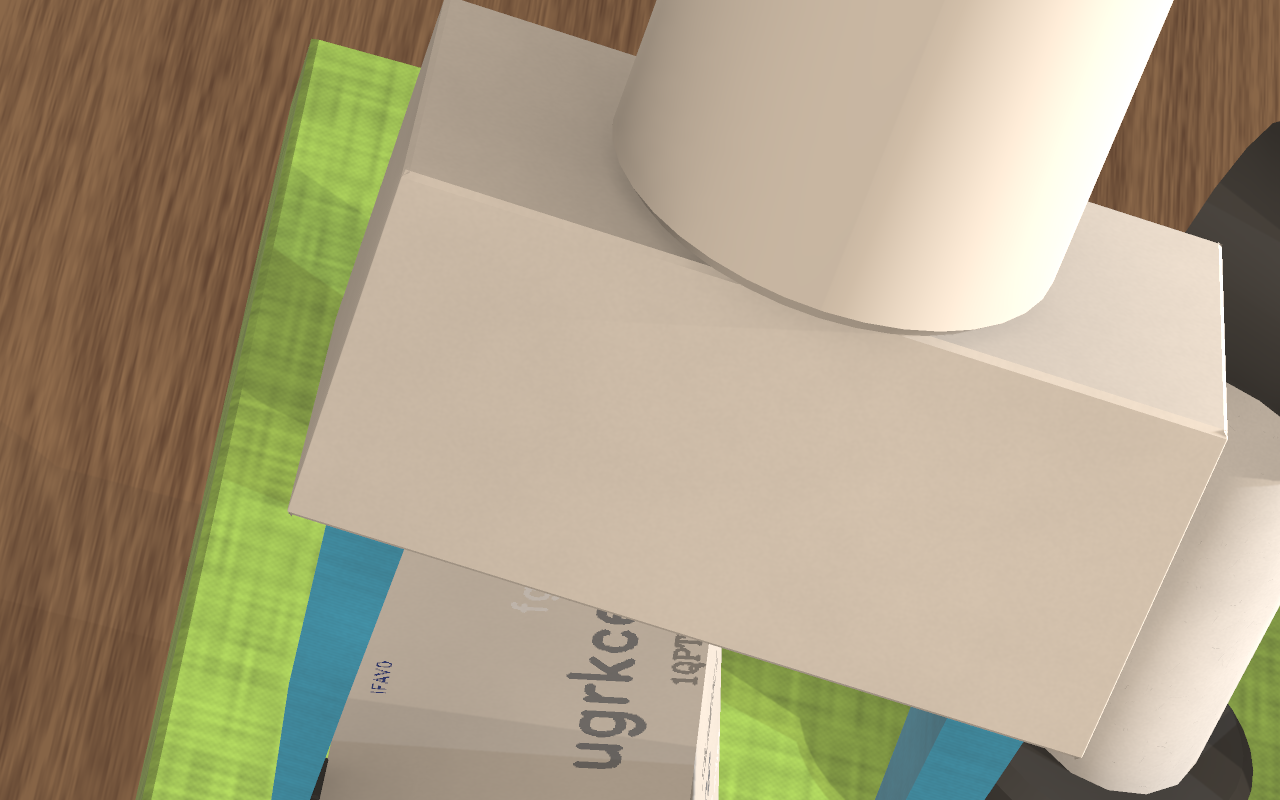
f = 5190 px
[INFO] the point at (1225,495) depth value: 1.168 m
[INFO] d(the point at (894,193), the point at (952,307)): 0.023 m
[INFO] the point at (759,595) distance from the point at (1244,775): 0.504 m
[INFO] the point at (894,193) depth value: 0.723 m
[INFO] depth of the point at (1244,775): 1.252 m
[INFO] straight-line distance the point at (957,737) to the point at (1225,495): 0.385 m
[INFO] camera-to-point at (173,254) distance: 2.677 m
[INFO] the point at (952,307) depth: 0.737 m
